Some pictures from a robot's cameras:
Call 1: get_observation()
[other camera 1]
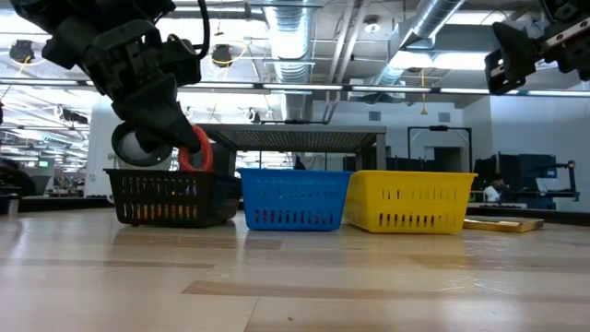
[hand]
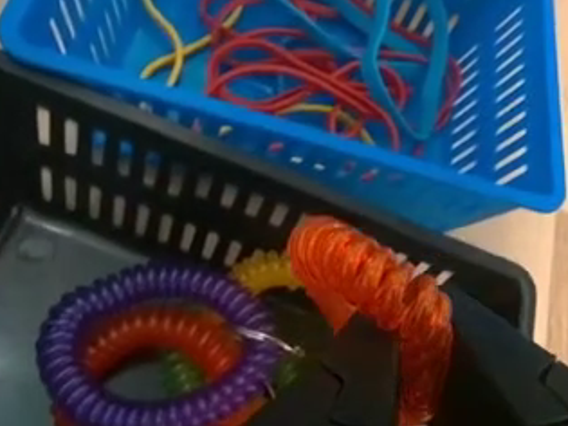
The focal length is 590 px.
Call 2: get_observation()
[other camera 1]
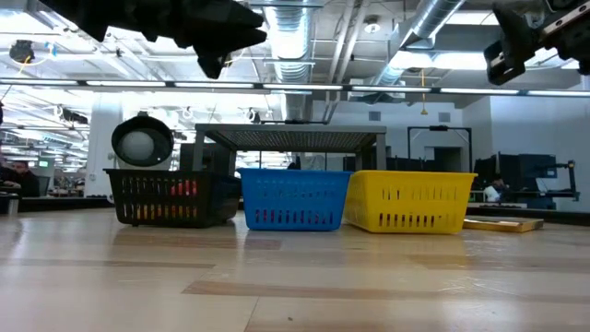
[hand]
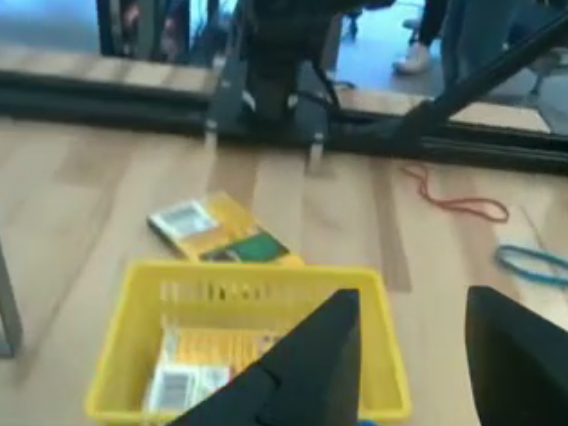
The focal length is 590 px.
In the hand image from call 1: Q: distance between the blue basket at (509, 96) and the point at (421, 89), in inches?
1.6 inches or so.
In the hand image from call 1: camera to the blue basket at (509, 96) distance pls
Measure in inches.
The camera is 7.7 inches from the blue basket at (509, 96).
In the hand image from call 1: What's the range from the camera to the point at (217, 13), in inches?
Depth: 9.0 inches.
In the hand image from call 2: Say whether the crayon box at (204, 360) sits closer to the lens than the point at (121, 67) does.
Yes.
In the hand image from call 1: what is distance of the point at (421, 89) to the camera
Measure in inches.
It's roughly 8.9 inches from the lens.
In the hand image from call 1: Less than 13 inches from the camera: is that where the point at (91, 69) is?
Yes.
